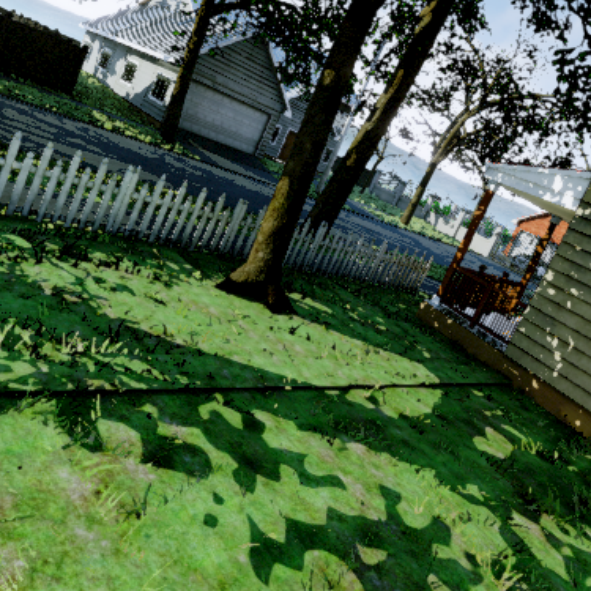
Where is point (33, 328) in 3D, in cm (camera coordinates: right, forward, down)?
(-224, 462, 24)

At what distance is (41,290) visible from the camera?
17.3 ft

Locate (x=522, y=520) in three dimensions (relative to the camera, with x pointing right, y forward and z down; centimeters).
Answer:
(207, 482, 199)

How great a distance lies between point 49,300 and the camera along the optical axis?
5171 mm

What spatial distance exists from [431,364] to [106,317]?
4916mm

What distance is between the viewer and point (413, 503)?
15.1ft

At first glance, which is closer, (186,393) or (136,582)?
(136,582)

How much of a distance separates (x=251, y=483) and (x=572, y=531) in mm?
3441

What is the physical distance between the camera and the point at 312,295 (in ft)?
29.4

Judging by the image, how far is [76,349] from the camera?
4.59 metres

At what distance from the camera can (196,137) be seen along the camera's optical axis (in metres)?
24.0

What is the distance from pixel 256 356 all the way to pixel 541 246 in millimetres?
9027

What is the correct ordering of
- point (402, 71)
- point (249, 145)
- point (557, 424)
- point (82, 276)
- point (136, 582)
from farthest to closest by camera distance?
point (249, 145), point (402, 71), point (557, 424), point (82, 276), point (136, 582)

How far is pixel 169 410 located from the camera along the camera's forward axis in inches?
173

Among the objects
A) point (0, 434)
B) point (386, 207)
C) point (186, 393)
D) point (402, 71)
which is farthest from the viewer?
point (386, 207)

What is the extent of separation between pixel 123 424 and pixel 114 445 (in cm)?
24

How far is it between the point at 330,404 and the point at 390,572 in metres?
1.99

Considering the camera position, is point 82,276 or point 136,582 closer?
point 136,582

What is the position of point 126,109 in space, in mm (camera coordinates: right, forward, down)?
(-8296, 24339, -9260)

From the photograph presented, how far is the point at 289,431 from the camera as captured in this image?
15.9 feet

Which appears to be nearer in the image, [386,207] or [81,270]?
[81,270]

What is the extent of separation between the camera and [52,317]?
4904 mm

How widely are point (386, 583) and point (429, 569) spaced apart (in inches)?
16.5
